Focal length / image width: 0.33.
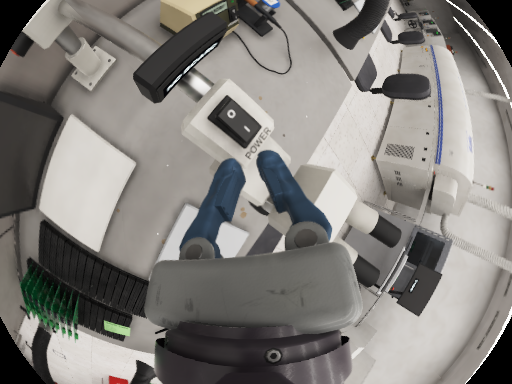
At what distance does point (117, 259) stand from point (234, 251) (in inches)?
13.16

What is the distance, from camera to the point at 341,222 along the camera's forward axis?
185 mm

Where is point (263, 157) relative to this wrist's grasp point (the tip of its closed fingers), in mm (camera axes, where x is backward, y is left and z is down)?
(17, -8, -4)

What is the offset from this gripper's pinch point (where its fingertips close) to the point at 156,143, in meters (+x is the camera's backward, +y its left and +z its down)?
(-0.197, 0.212, -0.087)

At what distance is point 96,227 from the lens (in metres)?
0.272

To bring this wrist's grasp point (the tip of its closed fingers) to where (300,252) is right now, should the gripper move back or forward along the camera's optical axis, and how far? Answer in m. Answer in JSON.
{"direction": "back", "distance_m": 0.075}

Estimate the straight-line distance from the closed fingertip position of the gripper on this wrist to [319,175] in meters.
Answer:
0.101

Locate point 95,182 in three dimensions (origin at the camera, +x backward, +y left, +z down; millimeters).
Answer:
(-255, 348, -21)

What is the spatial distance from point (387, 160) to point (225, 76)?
92.19 inches

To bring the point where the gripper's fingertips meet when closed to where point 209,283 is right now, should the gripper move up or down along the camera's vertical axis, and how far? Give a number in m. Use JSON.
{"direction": "down", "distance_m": 0.046}

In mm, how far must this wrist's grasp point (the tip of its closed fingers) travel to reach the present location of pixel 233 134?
34

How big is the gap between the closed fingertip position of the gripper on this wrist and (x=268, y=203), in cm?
13.8

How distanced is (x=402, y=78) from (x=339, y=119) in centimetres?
84.9

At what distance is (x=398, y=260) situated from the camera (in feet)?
3.551

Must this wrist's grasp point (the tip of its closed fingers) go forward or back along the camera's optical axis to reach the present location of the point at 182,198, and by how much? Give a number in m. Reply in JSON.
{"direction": "forward", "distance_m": 0.255}

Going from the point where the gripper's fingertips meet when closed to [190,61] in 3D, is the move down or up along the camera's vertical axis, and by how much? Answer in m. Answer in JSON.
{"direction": "up", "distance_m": 0.069}

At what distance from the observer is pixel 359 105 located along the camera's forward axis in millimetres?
1700

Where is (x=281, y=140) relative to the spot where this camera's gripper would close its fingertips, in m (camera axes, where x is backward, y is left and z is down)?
(-0.338, -0.075, -0.126)

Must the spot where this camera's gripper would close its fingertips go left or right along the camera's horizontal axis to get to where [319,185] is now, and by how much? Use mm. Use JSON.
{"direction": "right", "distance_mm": 74}

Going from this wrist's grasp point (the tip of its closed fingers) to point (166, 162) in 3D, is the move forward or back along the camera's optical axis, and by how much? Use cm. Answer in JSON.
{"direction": "forward", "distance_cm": 21.8}
